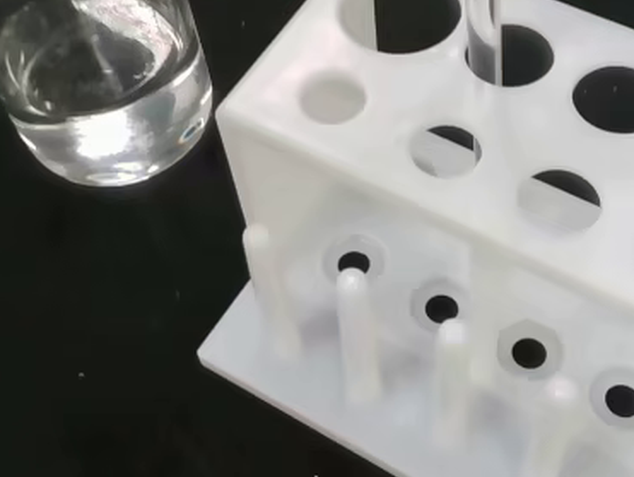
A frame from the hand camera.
| pixel 438,129 camera range | 10 in |
| pixel 349,325 distance to camera | 10 in |
| the white test tube rack at 619,282 camera depth | 8 in |
| camera range to pixel 380,250 | 13 in |
| far object pixel 35,318 vs pixel 417,141 | pixel 35,318 |
